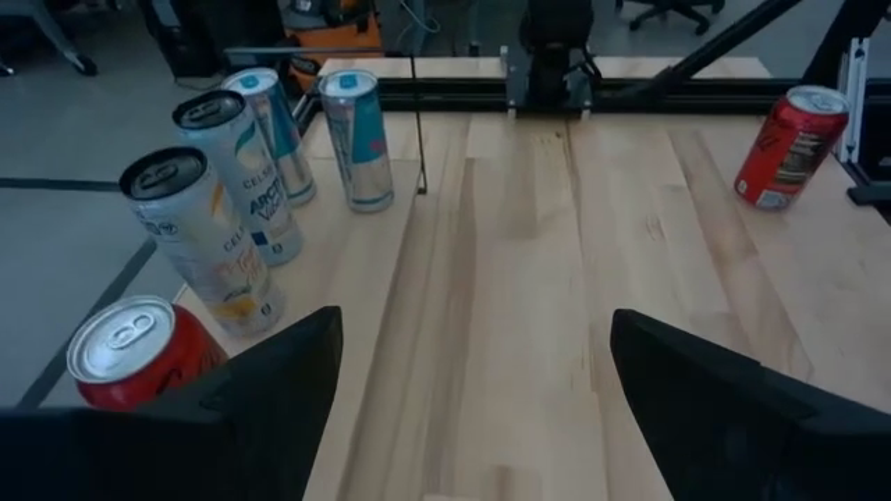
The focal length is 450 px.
From the camera, which is not to the right of the other, the silver can at column 171, row 187 or the Red Bull can at column 348, row 89?
the silver can
Judging by the camera image, is 'the gripper is not to the left of the silver can at column 171, row 187' false or true?
true
